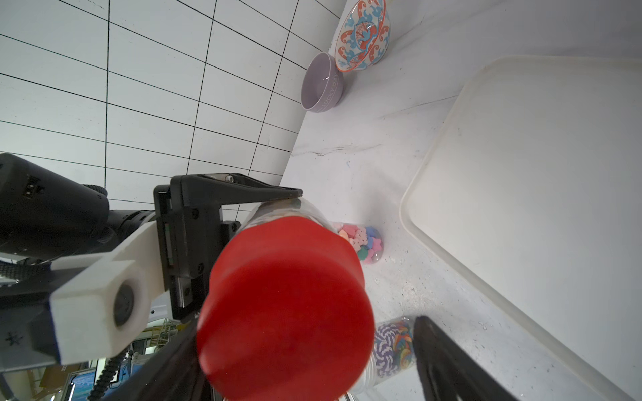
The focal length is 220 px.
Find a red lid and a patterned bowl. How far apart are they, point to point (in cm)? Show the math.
Red lid: pixel (286, 335), depth ≈ 7.3 cm
Patterned bowl: pixel (362, 40), depth ≈ 44.8 cm
Gap across the image ≈ 35.5 cm
Depth gap = 44.8 - 7.3 = 37.5 cm
Total distance = √(gap across the image² + depth gap²) = √(35.5² + 37.5²) = 51.6 cm
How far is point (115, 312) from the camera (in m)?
0.10
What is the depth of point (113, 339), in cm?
9.7
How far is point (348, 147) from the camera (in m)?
0.47
